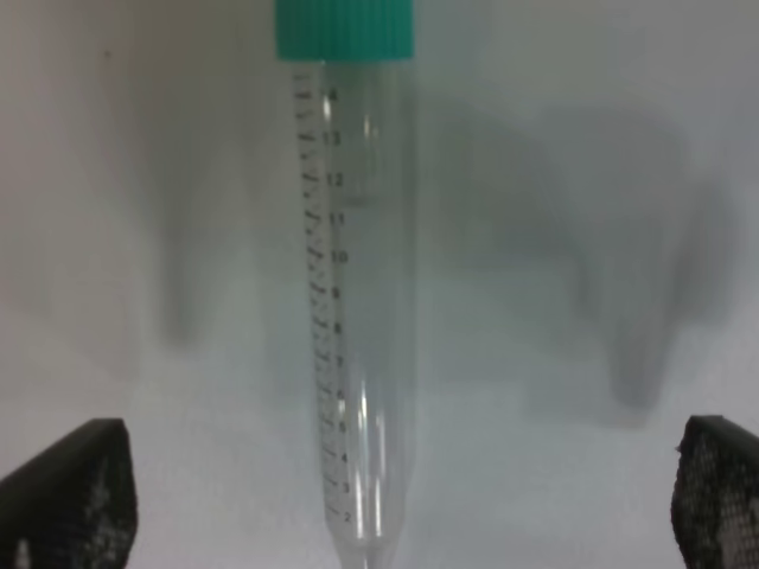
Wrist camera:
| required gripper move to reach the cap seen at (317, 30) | Left by 0 inches / up by 3 inches / forward by 1 inch. |
